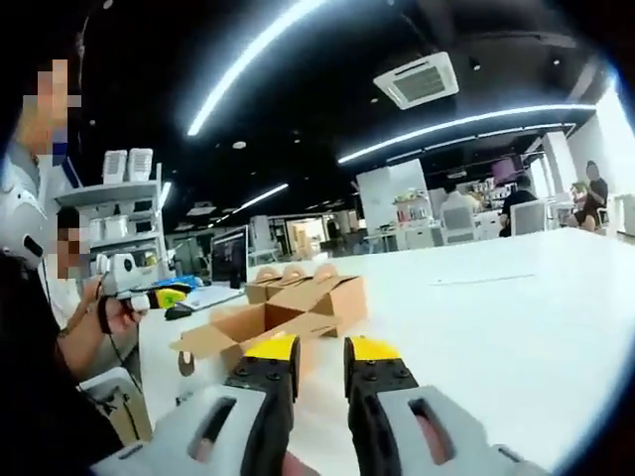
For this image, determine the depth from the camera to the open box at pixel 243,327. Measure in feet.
Somewhere near 0.9 ft.
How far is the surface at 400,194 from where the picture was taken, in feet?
Looks like 13.0 ft.
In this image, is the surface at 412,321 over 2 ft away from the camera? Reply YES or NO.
NO.
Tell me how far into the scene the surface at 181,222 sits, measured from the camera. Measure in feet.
The camera is 15.9 ft from the surface at 181,222.
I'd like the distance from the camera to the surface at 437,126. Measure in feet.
Roughly 9.8 ft from the viewpoint.
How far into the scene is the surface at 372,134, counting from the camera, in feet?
About 10.8 ft.
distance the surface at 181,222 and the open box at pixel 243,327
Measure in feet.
Close to 19.7 ft.
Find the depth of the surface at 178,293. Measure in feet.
It's 0.8 ft away.
